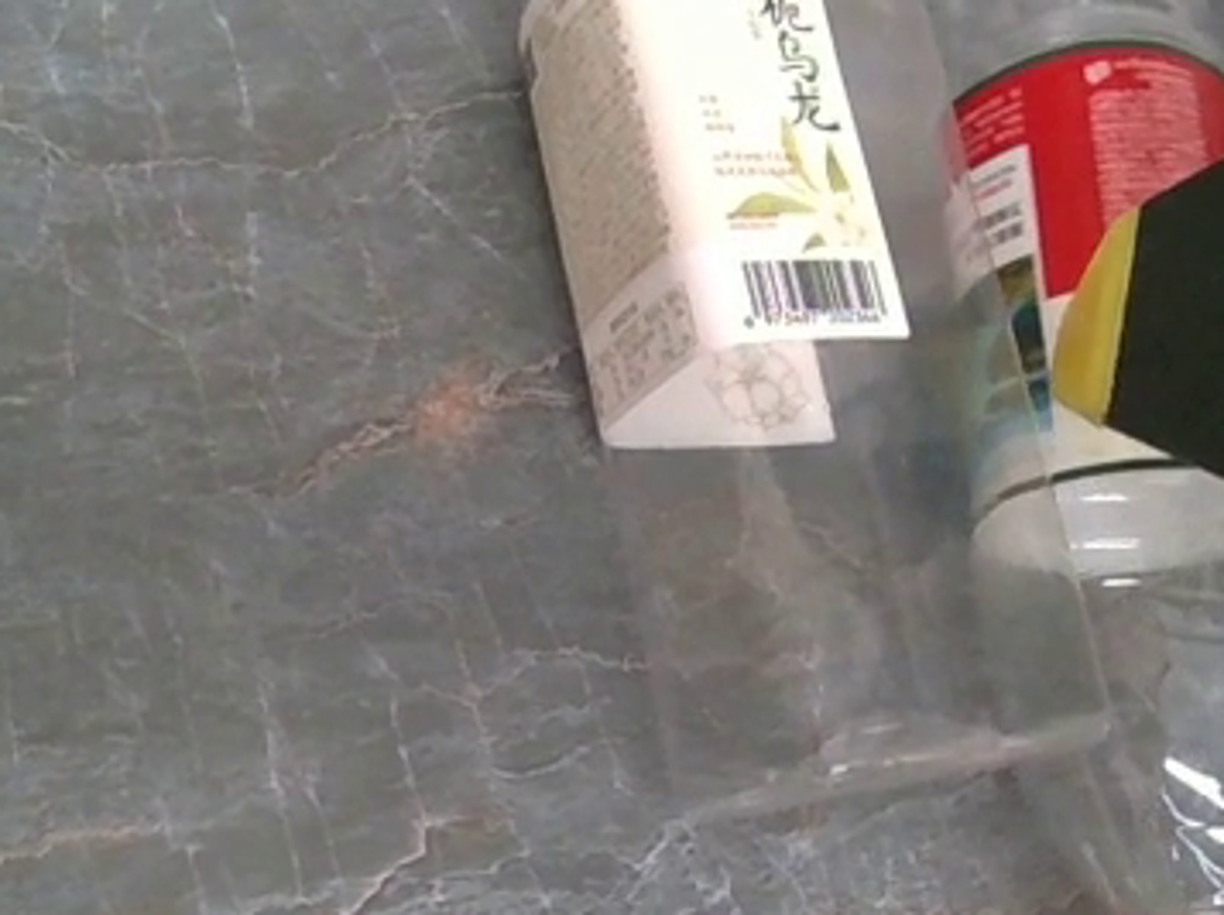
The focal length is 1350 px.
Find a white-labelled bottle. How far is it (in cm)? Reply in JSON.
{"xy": [725, 162], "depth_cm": 21.7}
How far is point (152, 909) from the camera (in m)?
0.20
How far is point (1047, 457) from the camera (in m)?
0.24
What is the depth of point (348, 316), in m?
0.23
